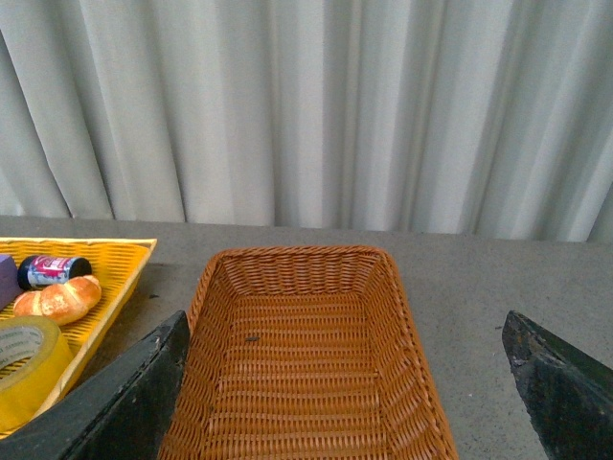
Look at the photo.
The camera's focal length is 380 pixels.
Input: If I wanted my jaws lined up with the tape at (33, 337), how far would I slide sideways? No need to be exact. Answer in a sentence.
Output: For the fingers to line up with the tape at (33, 337), the hand should shift 30 cm left.
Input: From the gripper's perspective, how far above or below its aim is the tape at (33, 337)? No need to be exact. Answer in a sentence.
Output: In the eye-in-hand camera, the up/down gap between the gripper's aim and the tape at (33, 337) is 23 cm down.
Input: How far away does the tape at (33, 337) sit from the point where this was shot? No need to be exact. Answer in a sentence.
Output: The tape at (33, 337) appears at a camera distance of 40 cm.
